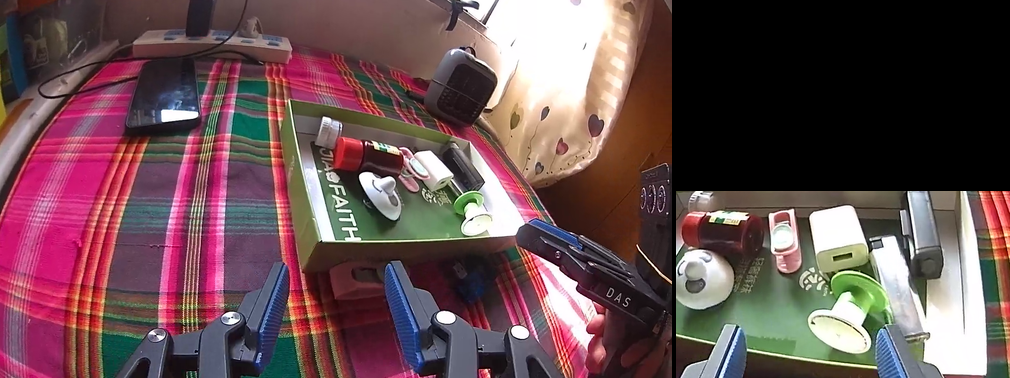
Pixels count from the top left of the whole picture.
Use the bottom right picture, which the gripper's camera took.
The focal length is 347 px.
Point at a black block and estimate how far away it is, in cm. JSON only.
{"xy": [920, 229], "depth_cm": 19.8}
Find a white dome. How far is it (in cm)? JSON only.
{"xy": [701, 285], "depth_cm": 20.8}
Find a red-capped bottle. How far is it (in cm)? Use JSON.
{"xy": [724, 232], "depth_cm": 22.9}
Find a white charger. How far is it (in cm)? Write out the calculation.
Position in the image: (839, 238)
Endpoints: (813, 244), (863, 234)
Span in pixels = sqrt((863 - 813)^2 + (244 - 234)^2) = 51 px
Real span ≈ 3.2 cm
Distance from the camera = focal length * real span / span in pixels = 347 * 3.2 / 51 = 21.8 cm
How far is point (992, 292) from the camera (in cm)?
19.0
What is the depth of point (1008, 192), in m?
0.248
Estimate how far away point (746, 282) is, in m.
0.230
